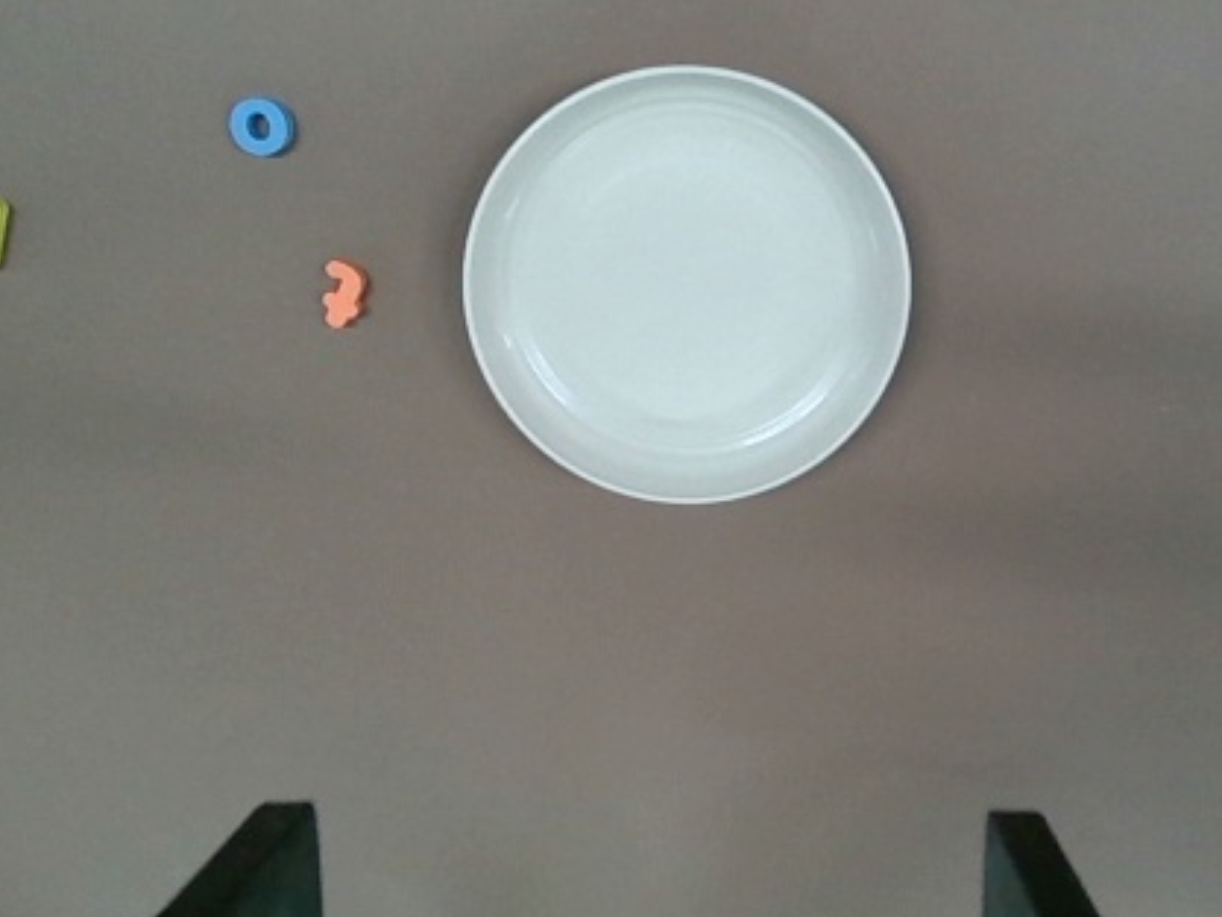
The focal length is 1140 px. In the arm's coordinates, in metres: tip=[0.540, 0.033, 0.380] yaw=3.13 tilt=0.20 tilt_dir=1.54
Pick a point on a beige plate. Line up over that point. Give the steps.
Beige plate: at (687, 282)
Going straight down, the gripper lands at: (706, 298)
Gap right in the image: about -0.009 m
Gap up in the image: about 0.008 m
Image right, in the arm's axes = (cos(yaw), sin(yaw)) = (cos(3.13), sin(3.13)) = (-1.000, 0.012)
Image up, in the arm's axes = (-sin(yaw), cos(yaw)) = (-0.012, -1.000)
Move = gap right * image right + gap up * image up = -0.009 * (-1.000, 0.012) + 0.008 * (-0.012, -1.000) = (0.009, -0.008) m
Goal = tip + move = (0.540, 0.033) + (0.009, -0.008) = (0.549, 0.025) m
Length of the move = sqrt(0.009^2 + (-0.008)^2) = 0.012 m
Already lined up (within 0.02 m)? 0.012 < 0.02, so yes
